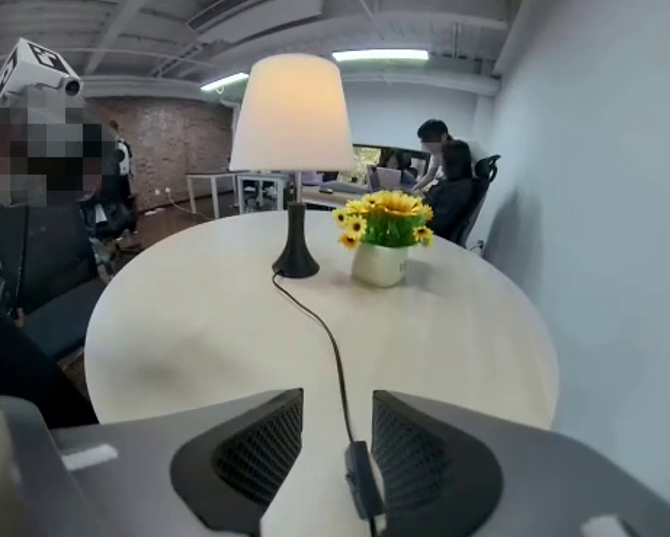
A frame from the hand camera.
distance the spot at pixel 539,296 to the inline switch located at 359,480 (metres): 1.198
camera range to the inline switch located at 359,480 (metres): 0.121
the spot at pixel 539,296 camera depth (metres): 0.818
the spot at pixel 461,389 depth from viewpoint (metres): 0.209
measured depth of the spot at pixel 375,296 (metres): 0.381
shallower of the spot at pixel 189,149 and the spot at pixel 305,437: spot at pixel 305,437
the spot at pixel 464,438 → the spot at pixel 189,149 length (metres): 5.603
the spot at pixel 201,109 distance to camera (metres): 3.801
